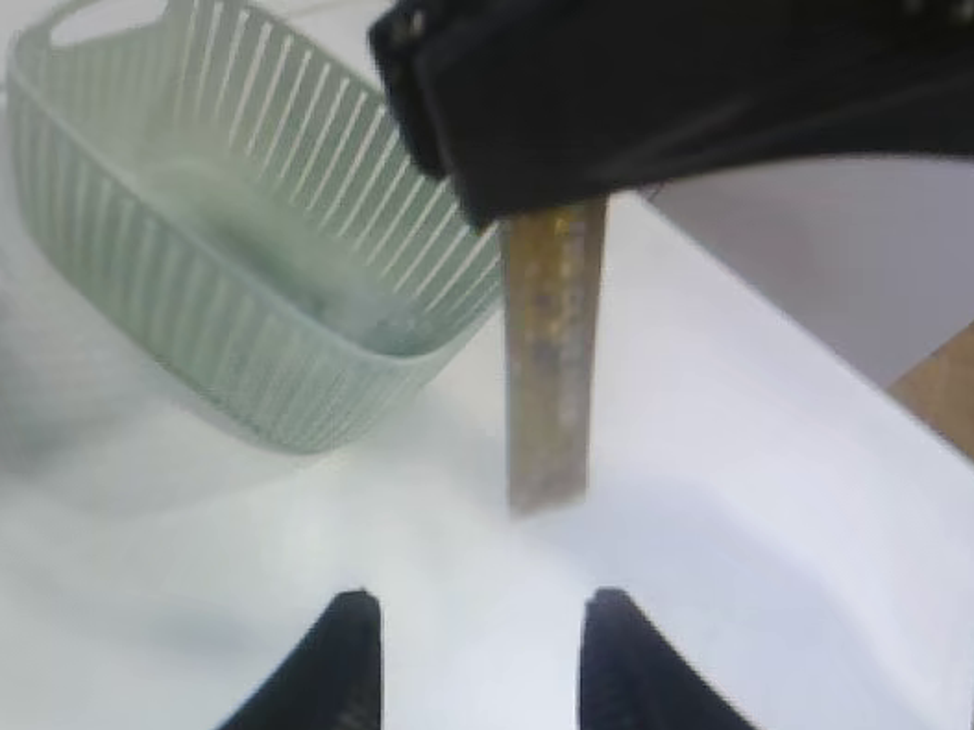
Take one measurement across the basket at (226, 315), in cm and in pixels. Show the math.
True span ≈ 16.8 cm
Edge pixels: (116, 324), (353, 70)
Apparent span = √((353 - 116)² + (324 - 70)²) = 347 px
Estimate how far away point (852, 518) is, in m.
0.570
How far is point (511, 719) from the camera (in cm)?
37.7
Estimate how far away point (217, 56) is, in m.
0.456
